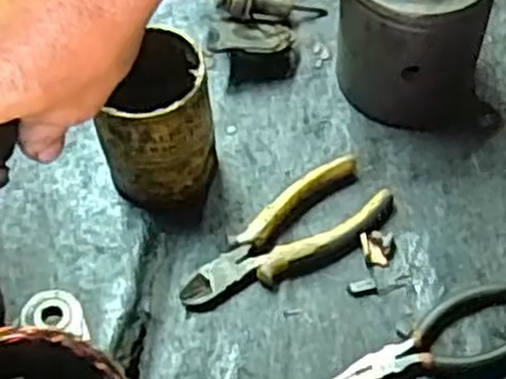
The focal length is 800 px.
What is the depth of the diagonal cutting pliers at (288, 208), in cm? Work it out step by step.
Opposite edges: (181, 303), (356, 171)
Physical size parallel to the image plane ≈ 15.3 cm
Size in pixels = √((356 - 181)² + (303 - 171)²) = 219 px
Distance = focal length · physical size / size in pixels = 800 · 15.3 / 219 = 55.9 cm
